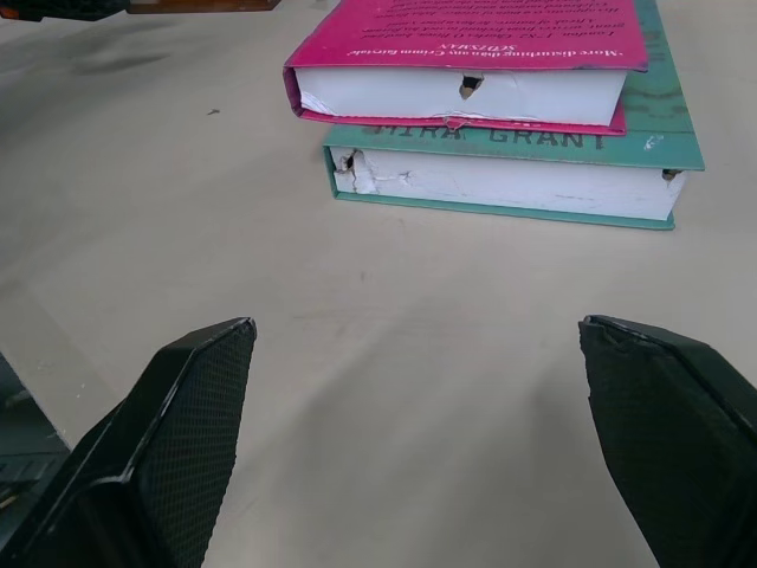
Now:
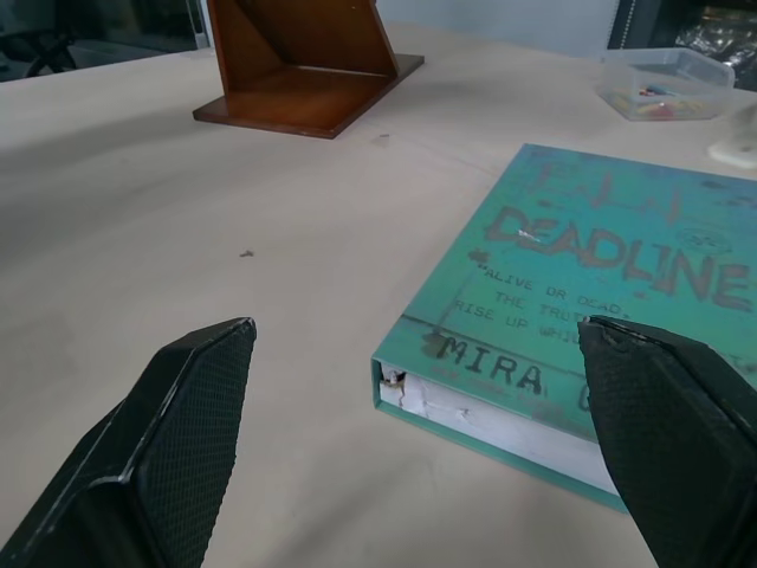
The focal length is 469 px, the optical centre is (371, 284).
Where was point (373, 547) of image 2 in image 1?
[343, 278]
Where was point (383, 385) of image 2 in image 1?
[337, 174]
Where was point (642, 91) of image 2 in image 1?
out of view
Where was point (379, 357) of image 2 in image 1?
[329, 143]
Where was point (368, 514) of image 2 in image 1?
[337, 260]
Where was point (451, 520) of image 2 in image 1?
[403, 253]
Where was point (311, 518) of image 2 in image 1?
[292, 270]
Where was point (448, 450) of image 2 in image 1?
[398, 213]
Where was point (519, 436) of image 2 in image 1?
[449, 180]
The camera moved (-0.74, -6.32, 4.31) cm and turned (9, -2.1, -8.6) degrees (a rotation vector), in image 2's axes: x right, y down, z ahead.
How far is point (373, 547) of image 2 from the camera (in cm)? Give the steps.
Match in image 1: (343, 278)
Lens distortion: small
With the camera's turn undone = (343, 278) rotated by (-9, 2.1, 8.6) degrees = (356, 349)
Shift in y = 349 - 547 = -198 px
Pixels from centre = 349 - 284 = 65 px
Depth = (focal length * move down - pixels from centre * move ahead) / shift = (469 * (-6.32) - 65 * 4.31) / (-198) = (-2964.08 - 280.15) / (-198) = -3244.23 / (-198) = 16.4 cm
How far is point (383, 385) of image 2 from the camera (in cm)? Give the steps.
Match in image 1: (337, 174)
Lens distortion: small
With the camera's turn undone = (337, 174) rotated by (-9, 2.1, 8.6) degrees = (366, 247)
Shift in y = 247 - 385 = -138 px
Pixels from centre = 247 - 284 = -37 px
Depth = (focal length * move down - pixels from centre * move ahead) / shift = (469 * (-6.32) - (-37) * 4.31) / (-138) = (-2964.08 - (-159.47)) / (-138) = -2804.61 / (-138) = 20.3 cm
